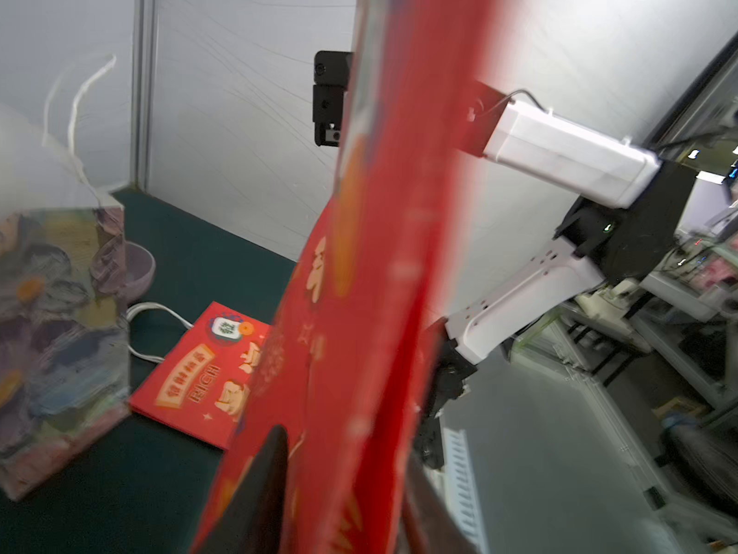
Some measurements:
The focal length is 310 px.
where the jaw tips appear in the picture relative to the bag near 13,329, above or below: Below
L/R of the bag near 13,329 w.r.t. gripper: Left
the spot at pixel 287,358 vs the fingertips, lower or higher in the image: Higher
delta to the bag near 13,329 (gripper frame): 0.223 m left, 0.045 m down, 0.111 m forward
